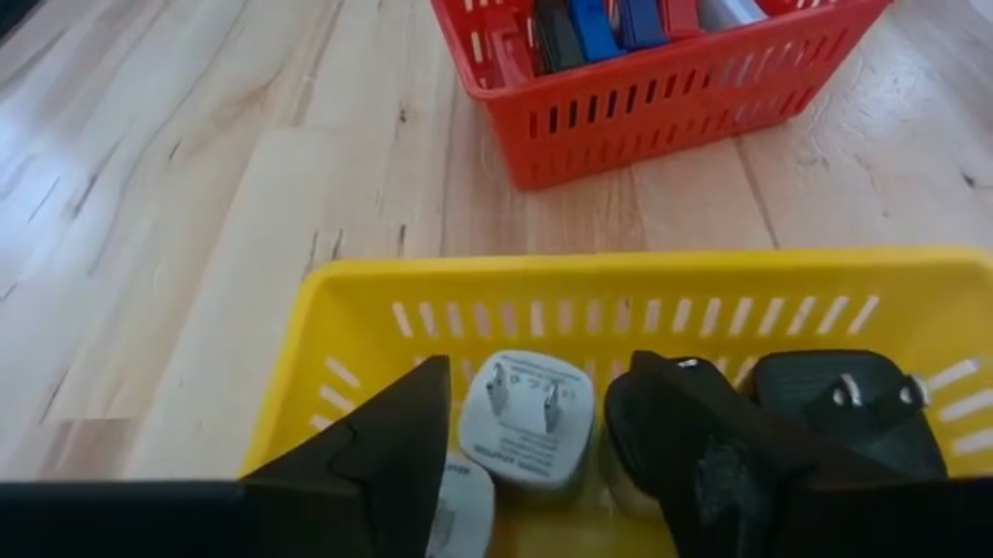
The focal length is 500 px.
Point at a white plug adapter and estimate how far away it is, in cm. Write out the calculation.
Pixel: (525, 423)
Opposite edges: (506, 481), (547, 357)
Span in pixels = sqrt((547 - 506)^2 + (481 - 357)^2) = 131 px
Physical span: about 2.9 cm
Depth = focal length * physical span / span in pixels = 500 * 2.9 / 131 = 11.1 cm
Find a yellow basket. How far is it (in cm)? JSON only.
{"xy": [722, 307], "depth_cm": 11.6}
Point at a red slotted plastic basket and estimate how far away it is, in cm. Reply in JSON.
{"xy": [598, 117], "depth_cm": 17.4}
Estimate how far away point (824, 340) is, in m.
0.122
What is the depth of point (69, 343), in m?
0.189
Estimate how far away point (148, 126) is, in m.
0.266
